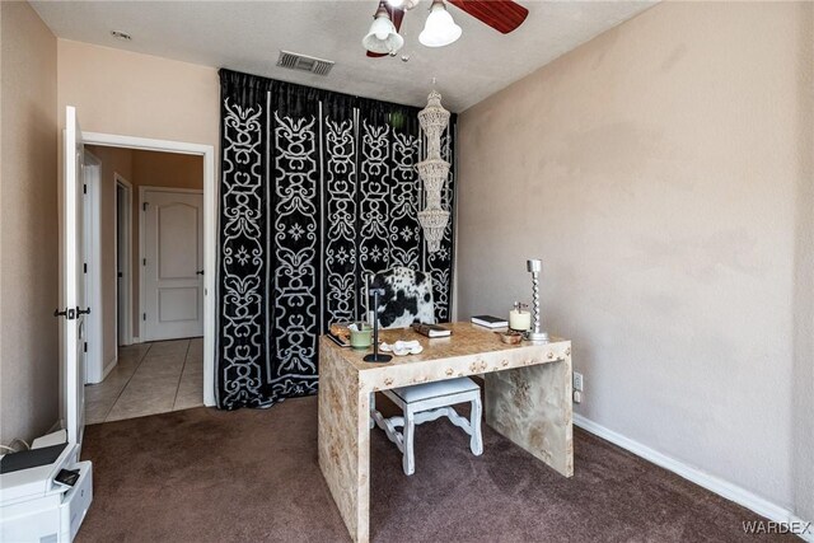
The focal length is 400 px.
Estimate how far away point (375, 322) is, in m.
1.751
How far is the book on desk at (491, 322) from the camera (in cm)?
246.5
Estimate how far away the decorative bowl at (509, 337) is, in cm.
204.9
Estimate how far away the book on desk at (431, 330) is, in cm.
226.8
